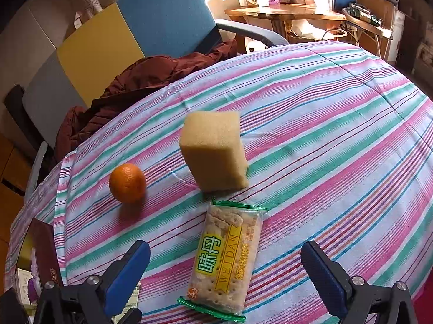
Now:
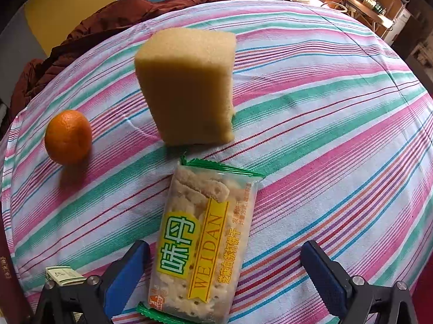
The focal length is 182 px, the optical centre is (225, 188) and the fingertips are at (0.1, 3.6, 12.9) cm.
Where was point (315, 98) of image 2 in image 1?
[310, 143]
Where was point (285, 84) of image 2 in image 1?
[285, 136]
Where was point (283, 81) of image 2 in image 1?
[284, 133]
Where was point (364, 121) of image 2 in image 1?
[354, 152]
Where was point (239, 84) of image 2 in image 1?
[251, 142]
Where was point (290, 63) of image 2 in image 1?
[290, 116]
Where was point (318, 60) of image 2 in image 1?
[314, 106]
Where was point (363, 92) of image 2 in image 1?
[355, 125]
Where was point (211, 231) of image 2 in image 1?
[231, 245]
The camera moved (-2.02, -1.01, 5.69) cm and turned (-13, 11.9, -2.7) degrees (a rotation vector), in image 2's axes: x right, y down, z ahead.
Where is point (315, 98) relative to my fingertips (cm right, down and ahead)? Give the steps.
Same point in image 1: (310, 143)
Lens distortion: too large to triangulate
Depth ~ 14.0 cm
Right of the camera ~ 8.5 cm
Down from the camera ~ -8.5 cm
Offset = (right, down, depth) - fingertips = (8.5, -8.5, 14.0) - (0.1, 3.6, 12.9) = (8.4, -12.1, 1.1) cm
Would closing now pinch that exact spot? no
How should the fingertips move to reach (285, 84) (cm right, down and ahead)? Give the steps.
Same point in image 1: (285, 136)
Lens distortion: too large to triangulate
Depth ~ 14.3 cm
Right of the camera ~ 5.6 cm
Down from the camera ~ -9.8 cm
Offset = (right, down, depth) - fingertips = (5.6, -9.8, 14.3) - (0.1, 3.6, 12.9) = (5.5, -13.4, 1.4) cm
Would closing now pinch that exact spot? no
